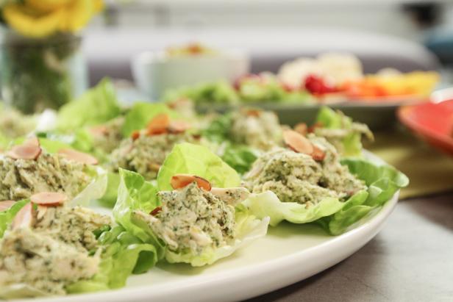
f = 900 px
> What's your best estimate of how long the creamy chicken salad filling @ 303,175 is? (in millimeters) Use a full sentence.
From one end to the other, the creamy chicken salad filling @ 303,175 is roughly 65 millimeters.
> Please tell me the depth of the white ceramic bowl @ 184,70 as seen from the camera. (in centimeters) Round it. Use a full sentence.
From where the picture was taken, the white ceramic bowl @ 184,70 is about 92 centimeters away.
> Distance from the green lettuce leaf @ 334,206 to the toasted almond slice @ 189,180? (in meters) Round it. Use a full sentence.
The segment joining the toasted almond slice @ 189,180 and the green lettuce leaf @ 334,206 has a length of 0.08 meters.
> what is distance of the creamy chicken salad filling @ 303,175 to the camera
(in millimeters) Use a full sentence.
The camera is separated from the creamy chicken salad filling @ 303,175 by 490 millimeters.
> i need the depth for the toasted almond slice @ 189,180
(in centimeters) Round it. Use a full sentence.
Along the camera's viewing axis, the toasted almond slice @ 189,180 is 45 centimeters out.
